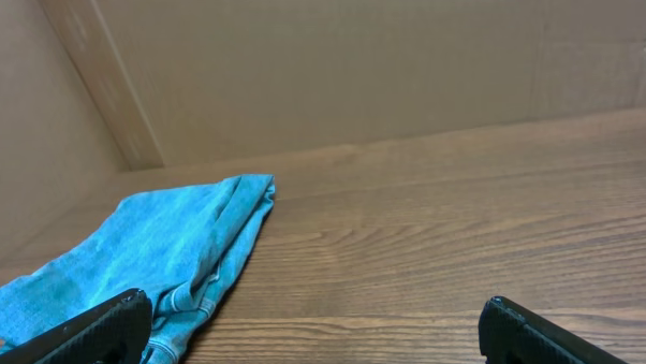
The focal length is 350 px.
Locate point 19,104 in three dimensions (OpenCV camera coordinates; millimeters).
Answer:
(-475, -121, 536)

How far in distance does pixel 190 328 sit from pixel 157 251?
0.127 m

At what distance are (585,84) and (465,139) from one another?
0.636 ft

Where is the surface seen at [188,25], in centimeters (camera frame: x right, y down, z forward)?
(-21.5, -25.0, 55.2)

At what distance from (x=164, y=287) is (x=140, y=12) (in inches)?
18.66

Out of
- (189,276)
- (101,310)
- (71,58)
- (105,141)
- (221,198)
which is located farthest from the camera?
(105,141)

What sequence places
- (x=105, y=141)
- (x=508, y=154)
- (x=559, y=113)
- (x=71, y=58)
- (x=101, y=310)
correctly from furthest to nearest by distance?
1. (x=105, y=141)
2. (x=71, y=58)
3. (x=559, y=113)
4. (x=508, y=154)
5. (x=101, y=310)

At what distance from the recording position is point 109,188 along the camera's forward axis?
0.657 meters

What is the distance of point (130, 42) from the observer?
1.893 feet

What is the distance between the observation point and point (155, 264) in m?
0.356

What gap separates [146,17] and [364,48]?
0.351m

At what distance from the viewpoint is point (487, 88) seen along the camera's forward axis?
55.0 cm

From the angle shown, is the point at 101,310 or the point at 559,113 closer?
the point at 101,310

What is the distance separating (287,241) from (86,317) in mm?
340

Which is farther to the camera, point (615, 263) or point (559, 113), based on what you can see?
point (559, 113)

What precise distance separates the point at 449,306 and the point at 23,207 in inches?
24.77

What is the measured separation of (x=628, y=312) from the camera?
0.837ft

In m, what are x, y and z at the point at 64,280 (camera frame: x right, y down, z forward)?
(-0.259, 0.099, 0.342)

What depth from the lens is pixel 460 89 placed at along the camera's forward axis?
0.555m

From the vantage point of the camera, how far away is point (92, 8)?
555mm

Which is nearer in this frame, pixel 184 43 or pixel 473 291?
pixel 473 291

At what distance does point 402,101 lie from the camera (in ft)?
1.886

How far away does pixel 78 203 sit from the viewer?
624 millimetres
